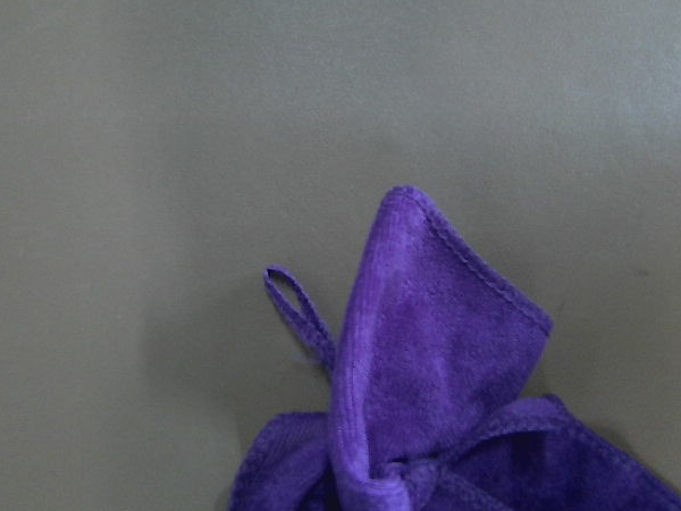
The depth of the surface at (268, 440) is 18 cm.
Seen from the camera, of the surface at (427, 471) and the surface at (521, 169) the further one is the surface at (521, 169).
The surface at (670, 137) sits 20 cm from the camera.
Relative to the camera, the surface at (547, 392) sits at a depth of 19 cm.
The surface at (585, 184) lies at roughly 20 cm from the camera.
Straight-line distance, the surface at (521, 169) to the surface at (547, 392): 8 cm.
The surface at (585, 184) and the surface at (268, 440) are 15 cm apart.
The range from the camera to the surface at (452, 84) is 19 cm.
